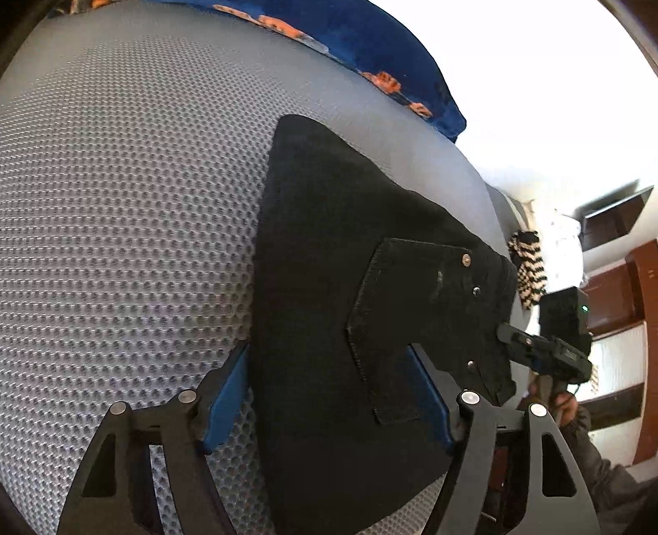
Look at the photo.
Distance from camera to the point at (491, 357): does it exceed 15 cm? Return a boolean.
True

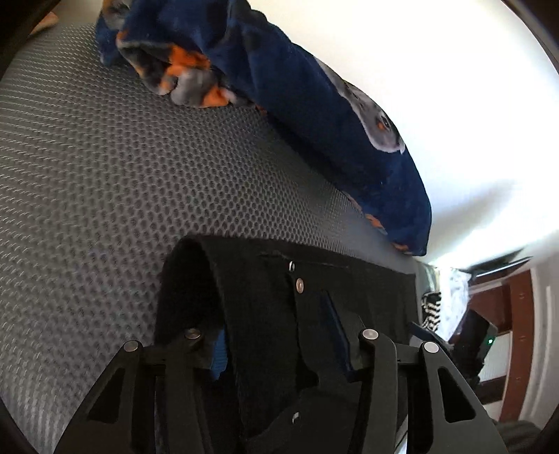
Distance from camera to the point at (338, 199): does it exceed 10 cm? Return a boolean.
True

